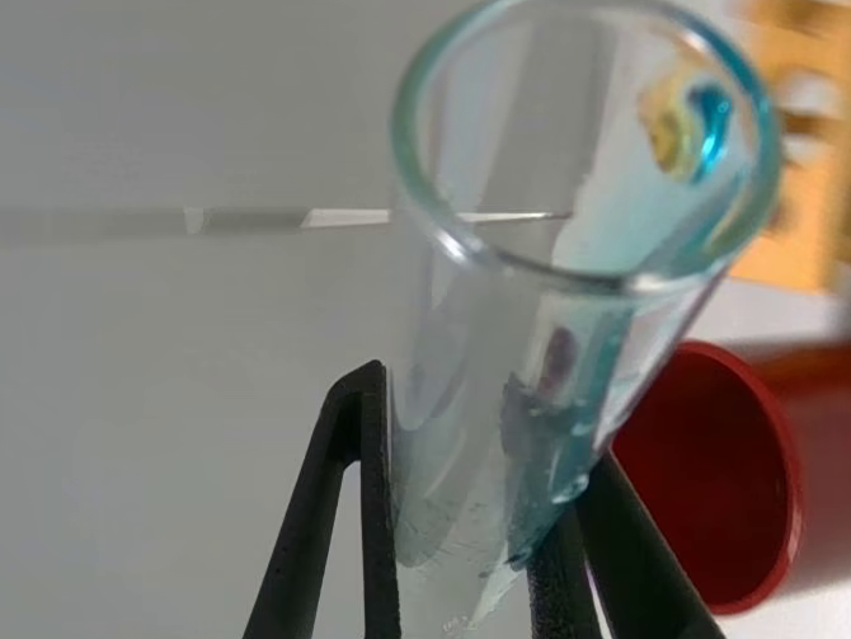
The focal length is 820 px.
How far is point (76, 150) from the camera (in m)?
0.339
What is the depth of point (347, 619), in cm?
45.7
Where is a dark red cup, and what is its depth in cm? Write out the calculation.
Position in the image: (807, 451)
Endpoints: (777, 345), (849, 574)
Size in pixels = √((849 − 777)² + (574 − 345)²) = 240 px
Physical size ≈ 6.8 cm
Distance from the camera = focal length × physical size / size in pixels = 820 × 6.8 / 240 = 23.2 cm
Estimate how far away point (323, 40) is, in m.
0.359
